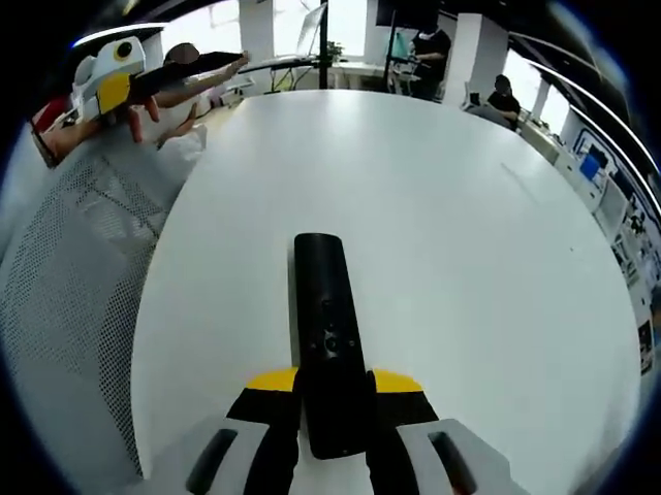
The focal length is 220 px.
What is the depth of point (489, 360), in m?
0.124
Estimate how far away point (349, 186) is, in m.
0.224
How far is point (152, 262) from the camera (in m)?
0.163
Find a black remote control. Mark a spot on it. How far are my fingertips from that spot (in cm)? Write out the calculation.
Where the fingertips would meet: pixel (349, 354), depth ≈ 12.8 cm
Black remote control: pixel (334, 378), depth ≈ 10.1 cm
Forward = object depth - fingertip depth = 10.1 - 12.8 = -2.7 cm
Right of the fingertips ≈ -1.0 cm
Down from the fingertips ≈ 0.3 cm
Total distance = √(forward² + right² + down²) = √((-2.7)² + (-1.0)² + 0.3²) = 2.9 cm
